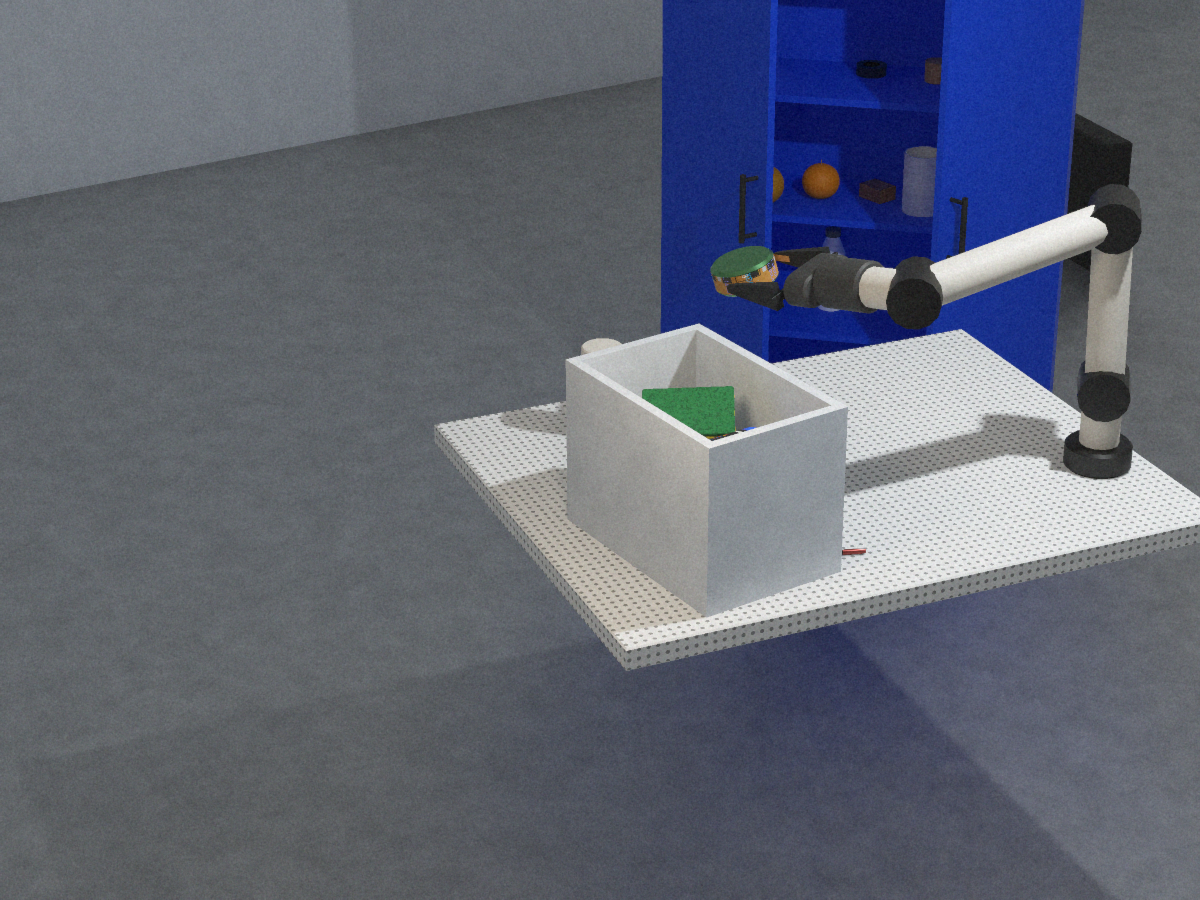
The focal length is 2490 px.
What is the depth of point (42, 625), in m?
4.263
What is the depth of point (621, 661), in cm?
286.4
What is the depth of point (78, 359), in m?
5.278
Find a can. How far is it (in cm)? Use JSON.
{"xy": [744, 267], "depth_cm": 320.9}
